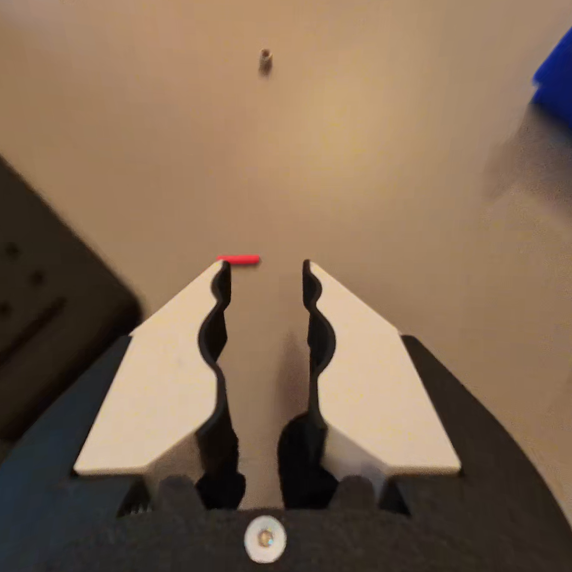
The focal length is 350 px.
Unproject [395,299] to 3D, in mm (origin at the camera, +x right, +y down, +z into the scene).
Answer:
(59, 8, 192)

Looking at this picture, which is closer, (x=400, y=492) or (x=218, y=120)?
(x=400, y=492)

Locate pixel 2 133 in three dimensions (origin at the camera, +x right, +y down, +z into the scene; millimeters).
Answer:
(-175, -93, 209)

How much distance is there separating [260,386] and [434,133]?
176 millimetres

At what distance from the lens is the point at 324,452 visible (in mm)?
71

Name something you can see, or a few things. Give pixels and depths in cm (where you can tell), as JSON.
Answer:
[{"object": "small grey bush", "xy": [266, 60], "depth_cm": 21.1}, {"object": "red pin", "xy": [238, 259]}]

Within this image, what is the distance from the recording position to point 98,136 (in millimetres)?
209

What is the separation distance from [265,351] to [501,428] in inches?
5.11

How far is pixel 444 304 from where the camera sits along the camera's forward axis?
192 millimetres

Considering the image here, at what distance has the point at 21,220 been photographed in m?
0.18

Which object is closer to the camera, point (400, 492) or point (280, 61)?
point (400, 492)

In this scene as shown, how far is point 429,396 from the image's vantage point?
0.08m

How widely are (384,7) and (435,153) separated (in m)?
0.10

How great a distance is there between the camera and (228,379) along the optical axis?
0.18 metres

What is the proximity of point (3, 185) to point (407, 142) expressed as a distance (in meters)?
0.23

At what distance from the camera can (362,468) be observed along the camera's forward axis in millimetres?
65

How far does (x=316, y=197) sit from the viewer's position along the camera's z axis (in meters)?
0.20
